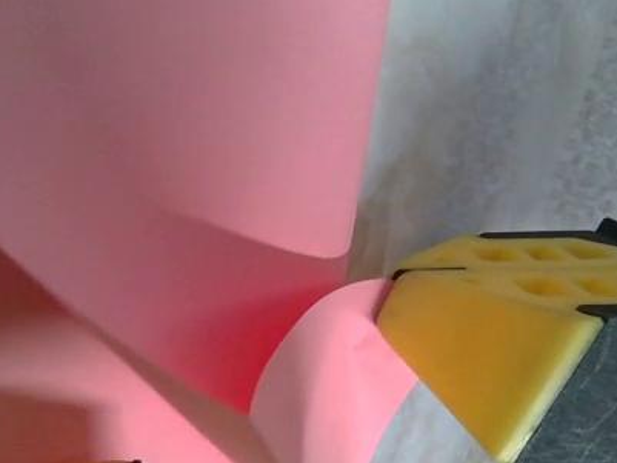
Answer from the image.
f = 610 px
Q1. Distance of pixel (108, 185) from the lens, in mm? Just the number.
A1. 80

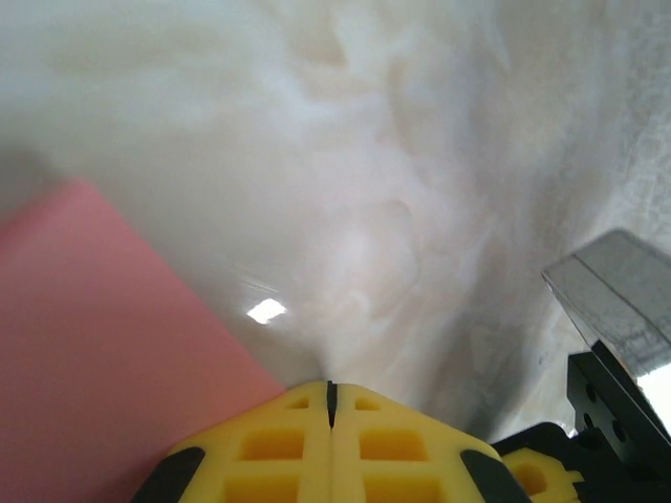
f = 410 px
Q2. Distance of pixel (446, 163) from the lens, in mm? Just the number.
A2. 112

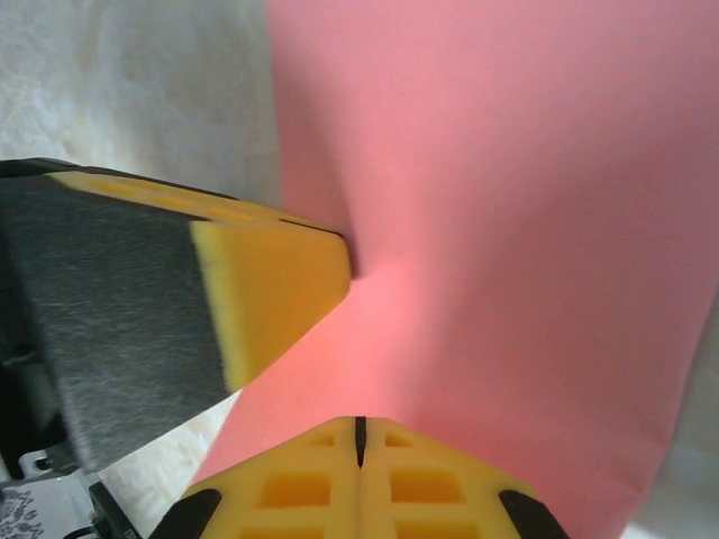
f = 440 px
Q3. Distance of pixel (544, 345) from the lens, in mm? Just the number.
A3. 84

